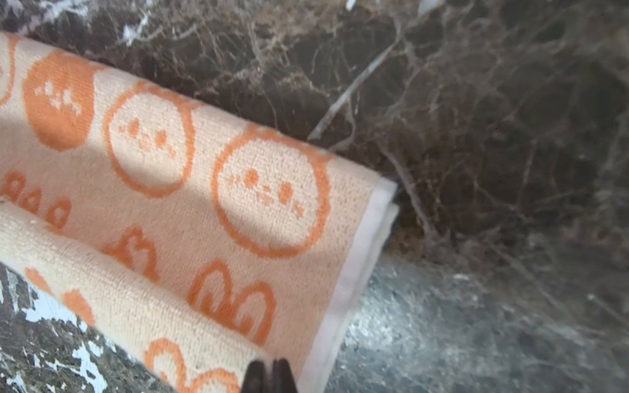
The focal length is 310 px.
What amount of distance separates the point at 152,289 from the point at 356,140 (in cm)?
9.5

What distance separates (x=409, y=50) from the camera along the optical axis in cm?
11.7

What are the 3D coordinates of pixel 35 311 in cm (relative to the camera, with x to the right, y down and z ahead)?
(-22.2, 8.6, 21.6)

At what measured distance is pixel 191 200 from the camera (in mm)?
129

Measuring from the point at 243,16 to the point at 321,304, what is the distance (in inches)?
4.49

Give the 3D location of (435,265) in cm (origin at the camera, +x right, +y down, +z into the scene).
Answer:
(4.5, 2.5, 12.8)

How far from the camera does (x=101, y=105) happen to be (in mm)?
132

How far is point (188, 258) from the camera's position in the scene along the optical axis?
0.13 meters

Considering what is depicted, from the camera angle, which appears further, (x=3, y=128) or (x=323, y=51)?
(x=3, y=128)

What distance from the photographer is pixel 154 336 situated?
10.6cm

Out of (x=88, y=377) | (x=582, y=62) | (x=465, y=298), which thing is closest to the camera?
(x=582, y=62)

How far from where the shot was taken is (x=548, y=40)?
0.350 ft

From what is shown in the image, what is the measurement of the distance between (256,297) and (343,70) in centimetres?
8.9

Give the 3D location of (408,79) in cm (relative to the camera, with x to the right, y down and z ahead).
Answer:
(3.2, -3.9, 11.8)

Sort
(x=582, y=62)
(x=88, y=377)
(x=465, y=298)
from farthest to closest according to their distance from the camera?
(x=88, y=377) > (x=465, y=298) > (x=582, y=62)

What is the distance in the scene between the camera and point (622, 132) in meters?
0.11

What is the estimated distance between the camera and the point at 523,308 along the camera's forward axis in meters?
0.12

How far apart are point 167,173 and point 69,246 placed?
1.93 inches

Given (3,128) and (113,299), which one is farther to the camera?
(3,128)

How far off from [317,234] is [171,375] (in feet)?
0.23

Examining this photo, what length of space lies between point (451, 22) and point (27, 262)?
0.19m

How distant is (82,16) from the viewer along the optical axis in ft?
0.50
